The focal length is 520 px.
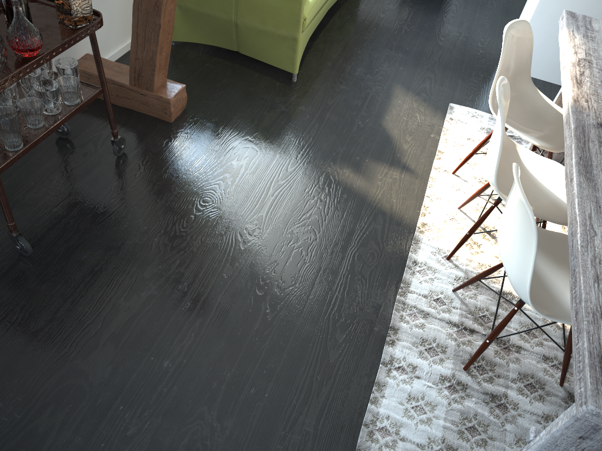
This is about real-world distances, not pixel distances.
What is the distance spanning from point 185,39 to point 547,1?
2.45 metres

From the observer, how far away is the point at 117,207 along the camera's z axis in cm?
239

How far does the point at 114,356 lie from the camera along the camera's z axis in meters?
1.88

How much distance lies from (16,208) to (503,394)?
217cm

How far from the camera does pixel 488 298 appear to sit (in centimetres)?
231

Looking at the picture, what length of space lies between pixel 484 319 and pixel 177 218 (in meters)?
1.43

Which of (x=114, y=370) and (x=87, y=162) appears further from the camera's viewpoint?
(x=87, y=162)

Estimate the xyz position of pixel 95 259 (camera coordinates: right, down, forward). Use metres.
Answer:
(-0.85, 0.14, 2.16)

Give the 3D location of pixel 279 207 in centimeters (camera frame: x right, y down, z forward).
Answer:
(-10, -9, 254)

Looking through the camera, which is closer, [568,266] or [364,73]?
[568,266]

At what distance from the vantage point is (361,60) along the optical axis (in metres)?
3.70

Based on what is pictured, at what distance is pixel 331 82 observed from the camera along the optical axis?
3429 mm

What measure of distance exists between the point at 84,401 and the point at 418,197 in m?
1.82

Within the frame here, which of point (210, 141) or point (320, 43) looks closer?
point (210, 141)

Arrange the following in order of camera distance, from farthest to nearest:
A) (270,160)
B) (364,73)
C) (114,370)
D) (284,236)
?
1. (364,73)
2. (270,160)
3. (284,236)
4. (114,370)

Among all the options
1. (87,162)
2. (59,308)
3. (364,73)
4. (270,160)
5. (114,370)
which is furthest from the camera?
(364,73)

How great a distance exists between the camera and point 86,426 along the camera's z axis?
5.56 feet

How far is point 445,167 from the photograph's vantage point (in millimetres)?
2943

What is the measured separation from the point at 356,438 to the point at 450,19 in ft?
12.4

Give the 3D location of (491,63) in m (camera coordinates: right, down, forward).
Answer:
(1.44, -1.23, 3.96)

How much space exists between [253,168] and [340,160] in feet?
1.62

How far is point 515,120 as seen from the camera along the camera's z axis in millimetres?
2631

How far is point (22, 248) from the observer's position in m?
2.08
